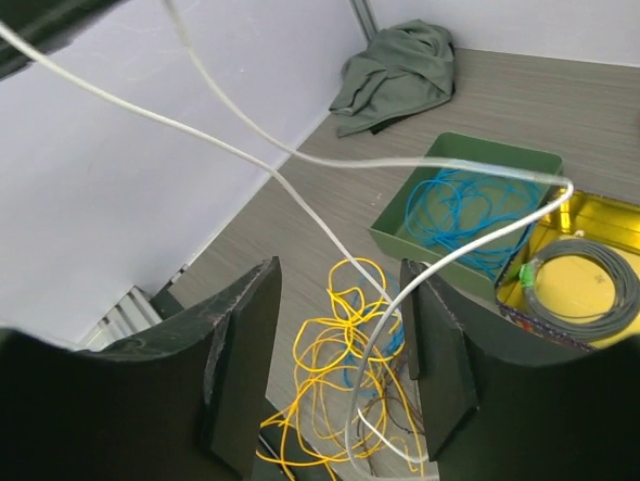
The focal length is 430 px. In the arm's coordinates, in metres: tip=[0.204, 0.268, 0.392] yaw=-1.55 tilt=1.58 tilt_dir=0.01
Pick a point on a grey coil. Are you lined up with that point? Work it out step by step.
Grey coil: pixel (591, 274)
Where the gripper would land if lowered straight down: (496, 469)
Gap right in the image: about 0.147 m
Gap up in the image: about 0.183 m
Image right, in the arm's axes = (cos(yaw), sin(yaw)) = (cos(-1.55), sin(-1.55)) = (0.021, -1.000)
Image up, in the arm's axes = (-sin(yaw), cos(yaw)) = (1.000, 0.021)
Move = gap right * image right + gap up * image up = 0.147 * (0.021, -1.000) + 0.183 * (1.000, 0.021) = (0.186, -0.143) m
New position = tip + move = (0.204, 0.268) + (0.186, -0.143) = (0.390, 0.125) m
Distance to move = sqrt(0.186^2 + (-0.143)^2) = 0.235 m
Lined up (within 0.02 m)? 0.235 >= 0.02, so no
